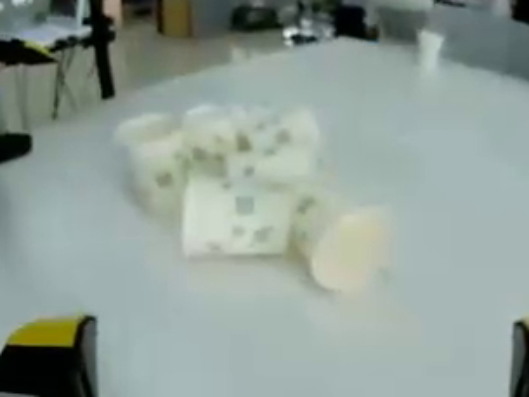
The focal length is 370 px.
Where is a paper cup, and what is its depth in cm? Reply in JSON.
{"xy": [231, 217], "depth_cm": 27.2}
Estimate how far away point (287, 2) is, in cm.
547.8
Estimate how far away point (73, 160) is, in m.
0.448
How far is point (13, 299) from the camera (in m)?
0.232
